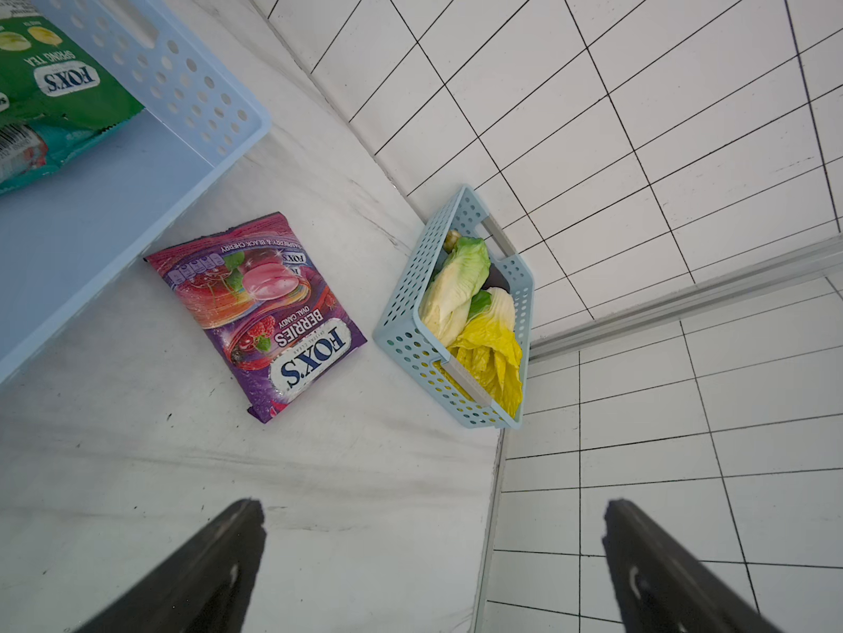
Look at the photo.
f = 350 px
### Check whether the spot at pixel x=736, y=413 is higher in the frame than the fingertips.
Yes

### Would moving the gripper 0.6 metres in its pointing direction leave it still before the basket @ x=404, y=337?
No

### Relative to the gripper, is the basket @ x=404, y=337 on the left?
Yes

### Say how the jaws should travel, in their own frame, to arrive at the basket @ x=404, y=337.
0.036 metres to the left / 0.107 metres down / 0.279 metres forward

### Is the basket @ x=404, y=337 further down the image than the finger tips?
No

